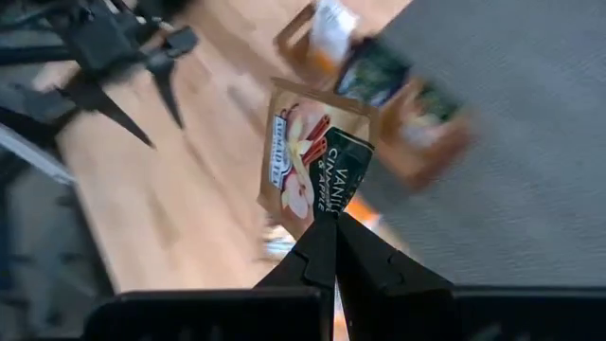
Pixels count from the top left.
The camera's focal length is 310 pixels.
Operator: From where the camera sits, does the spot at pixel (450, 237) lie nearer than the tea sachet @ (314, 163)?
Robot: Nope.
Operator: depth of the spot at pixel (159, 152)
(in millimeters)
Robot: 488
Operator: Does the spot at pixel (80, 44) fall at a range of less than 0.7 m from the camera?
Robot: Yep.
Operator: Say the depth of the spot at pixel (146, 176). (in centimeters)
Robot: 48.7
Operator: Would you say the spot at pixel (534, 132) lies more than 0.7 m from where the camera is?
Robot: Nope.
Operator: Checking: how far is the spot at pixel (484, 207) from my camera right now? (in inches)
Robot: 12.2
